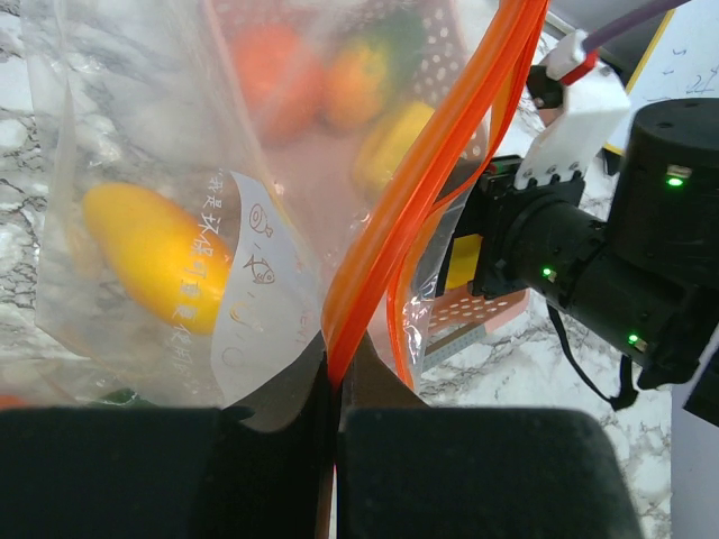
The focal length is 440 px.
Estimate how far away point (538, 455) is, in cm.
3.1
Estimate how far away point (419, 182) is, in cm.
10.3
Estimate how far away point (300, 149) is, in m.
0.36
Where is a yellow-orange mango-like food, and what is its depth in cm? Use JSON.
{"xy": [169, 258], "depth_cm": 26.4}
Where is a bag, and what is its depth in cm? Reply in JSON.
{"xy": [243, 148], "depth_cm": 32.8}
